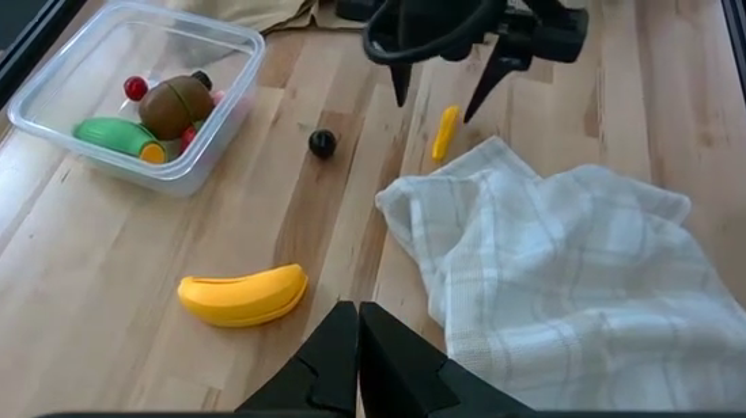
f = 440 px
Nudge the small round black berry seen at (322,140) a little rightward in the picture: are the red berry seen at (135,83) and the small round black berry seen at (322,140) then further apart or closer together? further apart
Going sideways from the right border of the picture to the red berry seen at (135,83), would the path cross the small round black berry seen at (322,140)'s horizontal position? yes
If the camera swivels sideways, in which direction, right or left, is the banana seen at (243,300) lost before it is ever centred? right
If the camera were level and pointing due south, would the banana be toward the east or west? east
